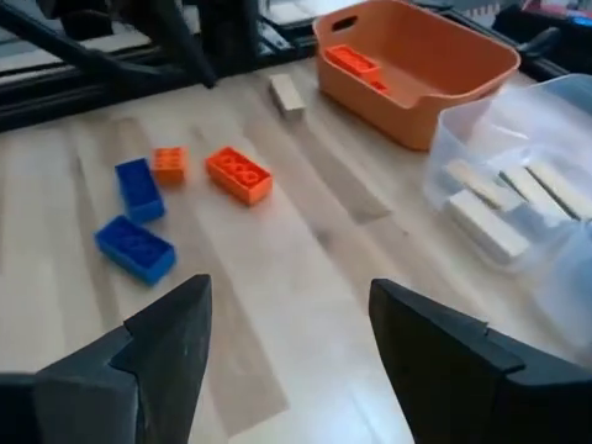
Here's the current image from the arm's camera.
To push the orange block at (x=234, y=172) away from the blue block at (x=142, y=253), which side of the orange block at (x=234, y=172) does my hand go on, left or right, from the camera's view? left
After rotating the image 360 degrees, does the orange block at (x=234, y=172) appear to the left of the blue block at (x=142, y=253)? no
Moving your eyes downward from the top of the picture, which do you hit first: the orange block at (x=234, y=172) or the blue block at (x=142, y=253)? the orange block
